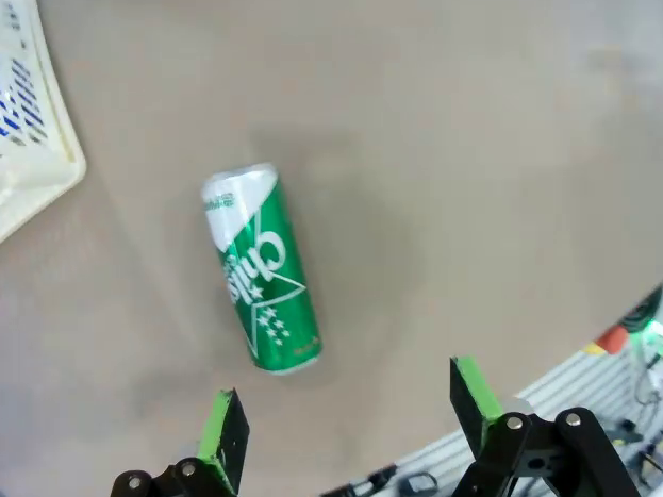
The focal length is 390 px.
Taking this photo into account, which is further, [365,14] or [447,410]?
[447,410]

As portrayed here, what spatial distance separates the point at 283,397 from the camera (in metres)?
0.295

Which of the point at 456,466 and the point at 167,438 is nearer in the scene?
the point at 167,438

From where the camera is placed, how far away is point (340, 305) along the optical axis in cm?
28.9

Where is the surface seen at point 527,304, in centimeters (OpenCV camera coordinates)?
(18.2, 5.2, 32.4)

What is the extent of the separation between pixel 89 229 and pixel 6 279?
0.095 metres

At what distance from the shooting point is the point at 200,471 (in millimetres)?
87

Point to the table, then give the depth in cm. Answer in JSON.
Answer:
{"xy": [471, 184], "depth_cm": 29.1}

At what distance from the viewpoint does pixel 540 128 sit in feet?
0.967

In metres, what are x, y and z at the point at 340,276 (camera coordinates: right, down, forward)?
(0.006, 0.020, 0.284)

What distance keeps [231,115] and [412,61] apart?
140 millimetres

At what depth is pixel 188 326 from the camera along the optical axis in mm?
269

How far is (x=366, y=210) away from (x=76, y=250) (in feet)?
0.718

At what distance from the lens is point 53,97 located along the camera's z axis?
0.697 feet

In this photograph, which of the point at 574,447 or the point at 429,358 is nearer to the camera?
the point at 574,447

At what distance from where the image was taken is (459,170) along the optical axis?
0.287 metres

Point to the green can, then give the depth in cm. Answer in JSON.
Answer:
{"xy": [260, 268], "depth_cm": 22.5}

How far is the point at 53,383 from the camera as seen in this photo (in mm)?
255

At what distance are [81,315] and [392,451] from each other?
0.977 ft
